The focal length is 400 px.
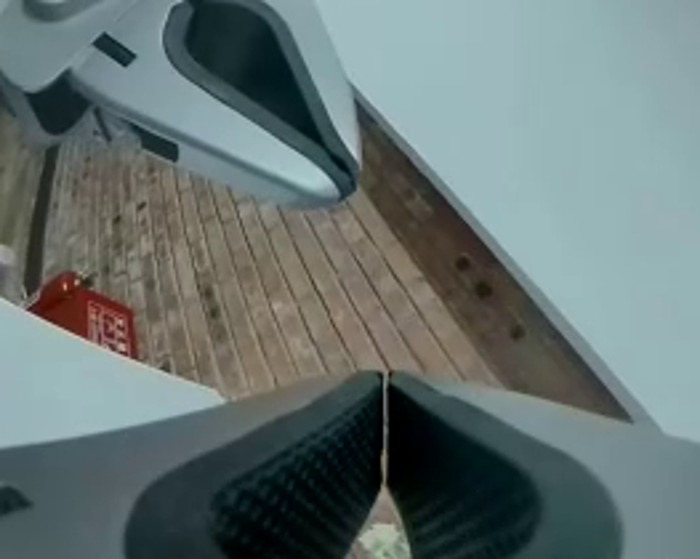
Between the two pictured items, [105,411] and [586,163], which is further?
[586,163]

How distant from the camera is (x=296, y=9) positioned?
0.438ft

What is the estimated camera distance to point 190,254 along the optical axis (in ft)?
3.767

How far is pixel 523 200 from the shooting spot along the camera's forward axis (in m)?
0.733

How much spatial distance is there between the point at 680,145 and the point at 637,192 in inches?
6.66

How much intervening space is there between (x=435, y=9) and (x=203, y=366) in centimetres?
125.2

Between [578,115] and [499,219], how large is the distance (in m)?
0.329

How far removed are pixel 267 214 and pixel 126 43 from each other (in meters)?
1.030

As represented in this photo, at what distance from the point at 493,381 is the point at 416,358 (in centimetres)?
16.0

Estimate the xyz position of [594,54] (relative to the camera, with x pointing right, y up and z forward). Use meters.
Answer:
(0.629, 0.546, 0.801)

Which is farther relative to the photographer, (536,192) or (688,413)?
(536,192)

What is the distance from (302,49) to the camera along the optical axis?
13.4cm

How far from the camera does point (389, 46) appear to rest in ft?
3.500

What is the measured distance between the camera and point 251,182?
137mm

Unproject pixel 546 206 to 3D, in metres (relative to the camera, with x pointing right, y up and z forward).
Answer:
(0.378, 0.128, 0.709)

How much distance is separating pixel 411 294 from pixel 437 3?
3.144ft

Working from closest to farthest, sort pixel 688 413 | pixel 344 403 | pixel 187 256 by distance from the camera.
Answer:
pixel 344 403 < pixel 688 413 < pixel 187 256

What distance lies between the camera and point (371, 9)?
119.1cm

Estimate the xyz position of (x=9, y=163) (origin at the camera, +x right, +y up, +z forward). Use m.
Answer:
(-1.559, 0.426, 1.495)

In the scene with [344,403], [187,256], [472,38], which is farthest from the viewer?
[187,256]

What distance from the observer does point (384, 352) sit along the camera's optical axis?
859 millimetres

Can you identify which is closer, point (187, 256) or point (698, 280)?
point (698, 280)

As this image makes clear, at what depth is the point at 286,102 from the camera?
0.143 m
